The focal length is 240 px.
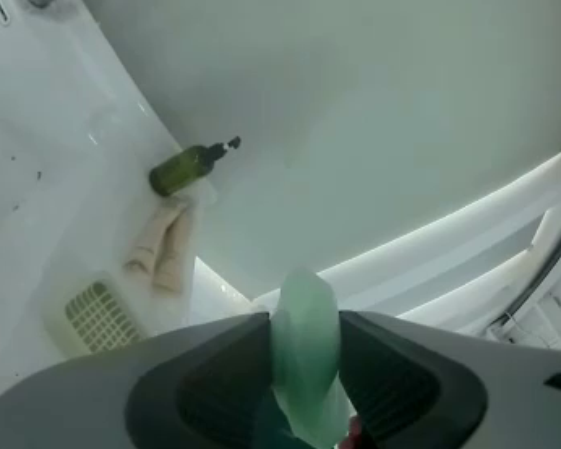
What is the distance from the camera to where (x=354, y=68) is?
0.550 meters

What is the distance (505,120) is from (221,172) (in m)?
1.092

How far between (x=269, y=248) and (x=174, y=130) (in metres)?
0.585

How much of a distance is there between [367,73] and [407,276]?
902 millimetres

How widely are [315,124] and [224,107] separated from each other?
0.845ft

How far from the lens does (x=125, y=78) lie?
34.9cm

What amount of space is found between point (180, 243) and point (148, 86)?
43.3 centimetres

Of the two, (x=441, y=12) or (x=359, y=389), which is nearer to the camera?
(x=359, y=389)

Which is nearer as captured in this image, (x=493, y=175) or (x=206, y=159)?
(x=206, y=159)

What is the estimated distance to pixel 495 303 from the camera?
197.3cm

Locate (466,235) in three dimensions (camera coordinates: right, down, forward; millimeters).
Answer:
(891, 76, 997)

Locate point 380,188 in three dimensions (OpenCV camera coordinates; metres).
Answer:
(0.370, -0.129, 0.856)

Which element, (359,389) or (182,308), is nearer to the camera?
(359,389)

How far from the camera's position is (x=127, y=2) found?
0.387 metres

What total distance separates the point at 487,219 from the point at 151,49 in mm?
1497

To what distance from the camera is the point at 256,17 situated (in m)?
0.451

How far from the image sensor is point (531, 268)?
156.6 centimetres

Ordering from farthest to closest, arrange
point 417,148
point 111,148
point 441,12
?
point 417,148, point 441,12, point 111,148

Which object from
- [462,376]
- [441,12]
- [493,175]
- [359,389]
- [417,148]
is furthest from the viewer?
[493,175]

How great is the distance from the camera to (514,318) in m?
2.112

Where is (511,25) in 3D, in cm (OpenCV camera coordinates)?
(72.9, -62.3, 42.4)

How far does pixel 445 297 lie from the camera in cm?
162.4

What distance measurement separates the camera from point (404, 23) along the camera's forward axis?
462 millimetres
